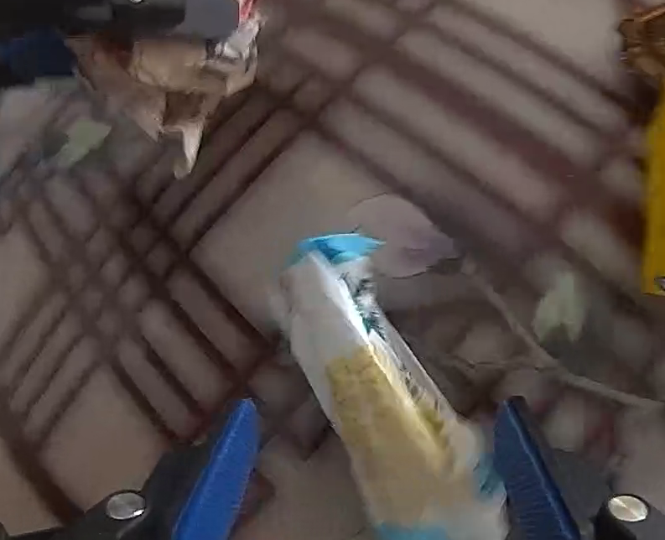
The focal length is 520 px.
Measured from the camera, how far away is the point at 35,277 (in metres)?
0.197

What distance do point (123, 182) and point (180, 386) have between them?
8.8cm

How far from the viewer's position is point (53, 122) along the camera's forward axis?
224 millimetres

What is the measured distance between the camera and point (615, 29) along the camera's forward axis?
15.9 cm

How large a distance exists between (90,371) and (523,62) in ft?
0.636

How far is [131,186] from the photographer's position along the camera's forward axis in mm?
194

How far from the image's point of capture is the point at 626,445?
122 millimetres

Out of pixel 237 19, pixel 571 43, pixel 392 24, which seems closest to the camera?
pixel 237 19

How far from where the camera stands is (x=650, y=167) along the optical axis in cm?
13.3

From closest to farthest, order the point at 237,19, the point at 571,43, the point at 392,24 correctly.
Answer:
the point at 237,19
the point at 571,43
the point at 392,24

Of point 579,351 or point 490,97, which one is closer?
point 579,351

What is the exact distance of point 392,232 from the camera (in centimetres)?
15.9

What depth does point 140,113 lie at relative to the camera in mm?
145

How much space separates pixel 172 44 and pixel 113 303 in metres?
0.098

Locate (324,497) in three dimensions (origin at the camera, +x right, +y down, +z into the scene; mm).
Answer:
(-3, 67, 141)

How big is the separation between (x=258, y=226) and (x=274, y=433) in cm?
6.8

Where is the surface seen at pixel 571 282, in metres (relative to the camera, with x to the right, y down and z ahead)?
(0.070, 0.003, 0.140)

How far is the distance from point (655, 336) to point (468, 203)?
71 mm

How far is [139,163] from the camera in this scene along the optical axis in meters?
0.196

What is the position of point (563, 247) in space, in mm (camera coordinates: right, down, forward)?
(69, -7, 143)

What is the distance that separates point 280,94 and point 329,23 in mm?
38

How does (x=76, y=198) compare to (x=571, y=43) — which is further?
(x=76, y=198)

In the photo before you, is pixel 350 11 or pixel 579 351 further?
pixel 350 11
